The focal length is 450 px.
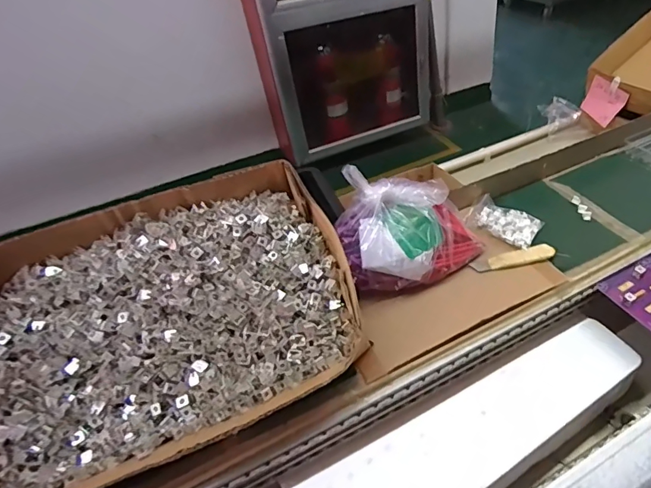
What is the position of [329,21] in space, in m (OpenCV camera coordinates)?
(0.028, -0.978, 1.979)

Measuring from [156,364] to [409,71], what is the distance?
78.64 inches

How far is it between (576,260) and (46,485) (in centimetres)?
61.0

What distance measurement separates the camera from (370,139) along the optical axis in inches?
93.95

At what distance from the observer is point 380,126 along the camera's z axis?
2.33 meters

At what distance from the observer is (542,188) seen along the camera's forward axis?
0.67 metres

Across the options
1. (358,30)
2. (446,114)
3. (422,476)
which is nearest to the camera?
(422,476)

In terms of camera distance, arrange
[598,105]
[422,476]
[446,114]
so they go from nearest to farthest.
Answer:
[422,476] → [598,105] → [446,114]

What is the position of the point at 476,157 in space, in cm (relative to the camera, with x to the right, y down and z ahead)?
(33.7, -19.3, 95.7)

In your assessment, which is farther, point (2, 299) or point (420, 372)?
point (2, 299)

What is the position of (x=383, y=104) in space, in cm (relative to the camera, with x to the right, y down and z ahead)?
(30.5, -71.8, 228.2)

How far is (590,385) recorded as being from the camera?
48.6cm

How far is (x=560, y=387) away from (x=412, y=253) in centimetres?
23.0

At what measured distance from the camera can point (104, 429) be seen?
48.7 cm

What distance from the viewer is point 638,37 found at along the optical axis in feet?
3.10

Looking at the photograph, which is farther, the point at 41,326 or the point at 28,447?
the point at 41,326

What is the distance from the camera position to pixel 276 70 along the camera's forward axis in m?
1.89

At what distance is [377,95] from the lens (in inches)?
89.23

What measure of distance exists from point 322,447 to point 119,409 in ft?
0.67

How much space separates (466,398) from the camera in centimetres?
50.9

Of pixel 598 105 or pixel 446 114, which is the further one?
pixel 446 114

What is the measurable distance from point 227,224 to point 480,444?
0.37 meters

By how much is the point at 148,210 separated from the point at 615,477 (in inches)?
22.40
